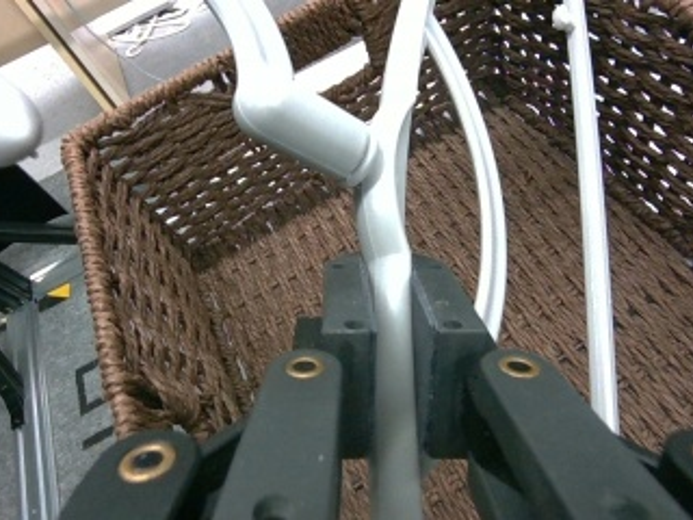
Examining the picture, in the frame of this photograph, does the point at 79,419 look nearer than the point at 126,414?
No

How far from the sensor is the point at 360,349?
3.10 inches

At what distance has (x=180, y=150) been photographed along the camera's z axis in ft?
0.862

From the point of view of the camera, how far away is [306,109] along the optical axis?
3.41 inches

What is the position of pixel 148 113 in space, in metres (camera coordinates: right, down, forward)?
(-0.103, -0.076, 0.242)

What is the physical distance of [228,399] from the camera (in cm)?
22.4

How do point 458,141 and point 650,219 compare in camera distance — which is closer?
point 650,219

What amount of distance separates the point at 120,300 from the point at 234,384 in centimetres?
9.3

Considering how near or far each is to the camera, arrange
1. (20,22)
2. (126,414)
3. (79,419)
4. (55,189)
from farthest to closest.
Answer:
(55,189), (20,22), (79,419), (126,414)

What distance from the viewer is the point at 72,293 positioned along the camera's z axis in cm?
118.9

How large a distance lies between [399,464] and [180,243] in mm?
246

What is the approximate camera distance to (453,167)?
312 mm

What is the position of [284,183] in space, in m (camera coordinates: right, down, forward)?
(-0.041, -0.051, 0.313)

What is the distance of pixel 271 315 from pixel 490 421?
0.226 m

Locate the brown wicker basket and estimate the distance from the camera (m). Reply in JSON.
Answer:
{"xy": [154, 196], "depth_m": 0.277}

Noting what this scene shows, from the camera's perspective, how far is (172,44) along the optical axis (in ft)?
5.643

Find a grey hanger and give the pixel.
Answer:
(384, 232)

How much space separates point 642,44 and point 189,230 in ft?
0.864

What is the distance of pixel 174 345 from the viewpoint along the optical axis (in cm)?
21.0
